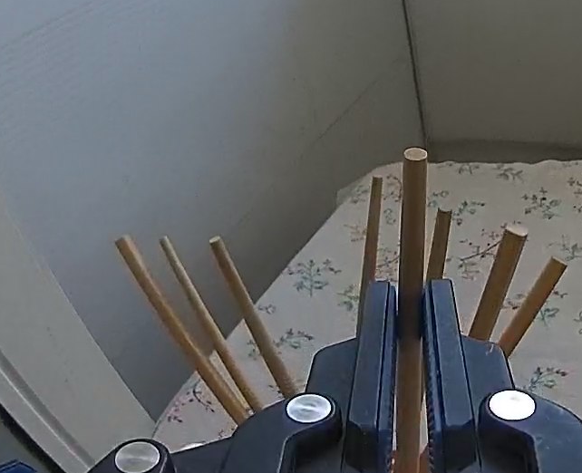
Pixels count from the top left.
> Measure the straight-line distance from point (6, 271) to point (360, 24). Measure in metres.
Roughly 0.723 m
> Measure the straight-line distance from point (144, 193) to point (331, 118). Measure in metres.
Roughly 0.371 m
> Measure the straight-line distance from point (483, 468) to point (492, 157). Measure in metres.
Roughly 1.099 m
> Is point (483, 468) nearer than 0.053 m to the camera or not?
No
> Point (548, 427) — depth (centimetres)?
Roughly 7.1 cm
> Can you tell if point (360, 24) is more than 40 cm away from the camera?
Yes
